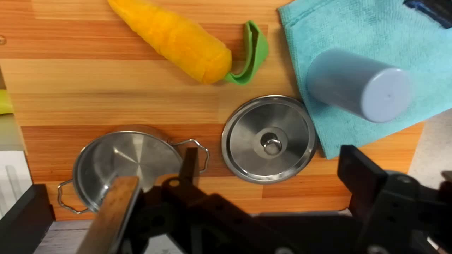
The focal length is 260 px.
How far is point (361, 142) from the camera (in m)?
0.256
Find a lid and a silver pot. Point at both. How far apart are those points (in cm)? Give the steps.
Lid: pixel (269, 139), depth ≈ 25.5 cm
Silver pot: pixel (134, 151), depth ≈ 25.0 cm
Gap in the image plane ≈ 13.1 cm
Depth gap = 25.5 − 25.0 = 0.5 cm
Total distance = √(gap in the image plane² + depth gap²) = √(13.1² + 0.5²) = 13.1 cm
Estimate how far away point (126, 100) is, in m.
0.234
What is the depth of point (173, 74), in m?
0.229
